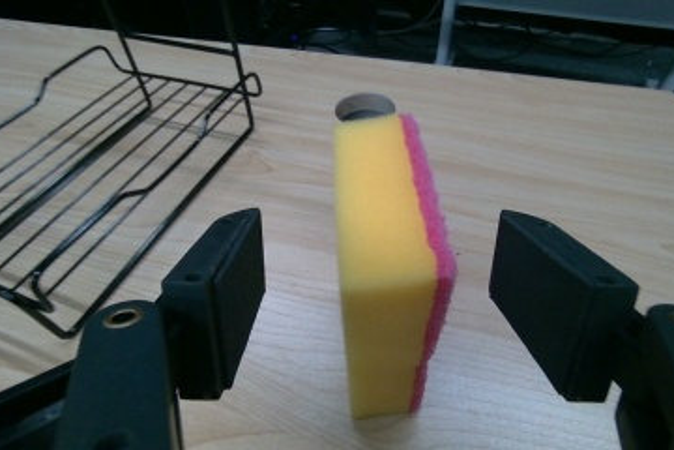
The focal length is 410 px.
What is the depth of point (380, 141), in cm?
13.3
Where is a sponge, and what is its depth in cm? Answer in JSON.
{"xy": [397, 261], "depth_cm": 10.1}
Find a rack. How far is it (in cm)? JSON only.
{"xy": [60, 218], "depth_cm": 27.5}
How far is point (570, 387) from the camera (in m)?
0.08
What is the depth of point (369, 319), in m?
0.11
